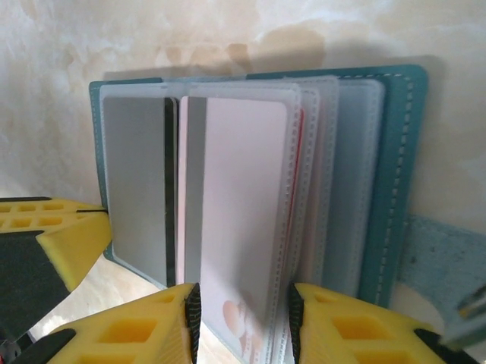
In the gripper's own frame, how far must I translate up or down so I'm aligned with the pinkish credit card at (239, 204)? up 25 millimetres
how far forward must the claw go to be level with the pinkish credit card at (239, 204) approximately 15 millimetres
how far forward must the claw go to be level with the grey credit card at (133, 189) approximately 60 millimetres
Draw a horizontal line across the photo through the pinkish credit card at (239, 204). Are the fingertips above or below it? below
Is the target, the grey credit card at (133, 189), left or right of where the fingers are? left
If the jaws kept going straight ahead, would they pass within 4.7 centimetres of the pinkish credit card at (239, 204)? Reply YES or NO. YES
